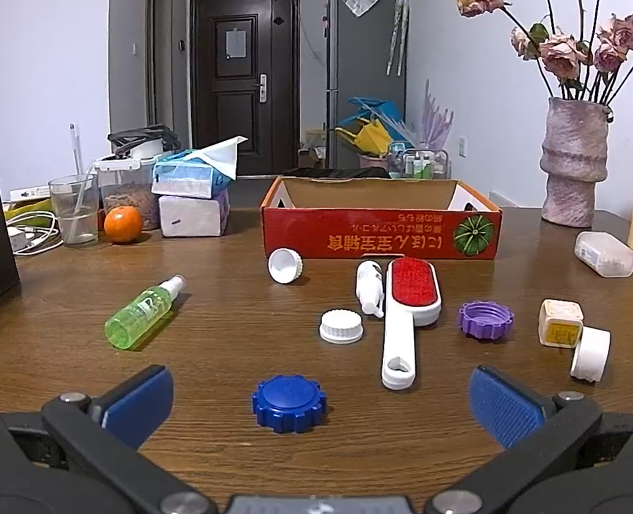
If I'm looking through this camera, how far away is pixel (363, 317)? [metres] Around 0.488 m
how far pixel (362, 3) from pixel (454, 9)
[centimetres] Around 114.7 cm
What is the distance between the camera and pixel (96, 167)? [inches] Around 29.0 in
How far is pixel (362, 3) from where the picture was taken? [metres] Around 3.034 m
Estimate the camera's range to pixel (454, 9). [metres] Around 2.109 m
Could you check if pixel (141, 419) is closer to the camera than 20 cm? Yes
